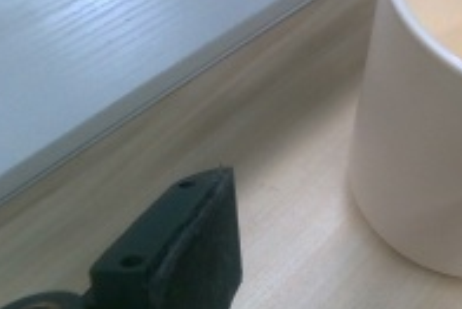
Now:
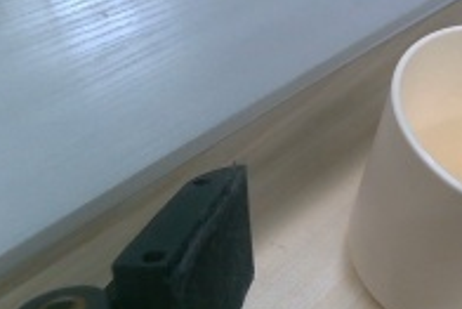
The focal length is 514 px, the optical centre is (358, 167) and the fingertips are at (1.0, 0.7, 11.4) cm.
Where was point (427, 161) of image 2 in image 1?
[452, 65]
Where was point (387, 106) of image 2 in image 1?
[382, 4]
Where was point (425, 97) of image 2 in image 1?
out of view
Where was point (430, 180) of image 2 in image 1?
[452, 94]
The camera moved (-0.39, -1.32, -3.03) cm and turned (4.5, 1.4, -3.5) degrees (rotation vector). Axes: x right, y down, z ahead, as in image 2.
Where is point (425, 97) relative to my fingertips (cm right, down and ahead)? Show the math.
Match in image 1: out of view, so can't triangulate
Estimated depth ≈ 19.6 cm
Right of the camera = (x - centre x) × depth / focal length = (425 - 358) × 19.6 / 514 = 2.6 cm
Down from the camera = (y - centre y) × depth / focal length = (97 - 167) × 19.6 / 514 = -2.7 cm
From the fingertips = (right, down, depth) - fingertips = (2.6, -2.7, 19.6) - (1.0, 0.7, 11.4) = (1.6, -3.4, 8.2) cm
Between the fingers? no
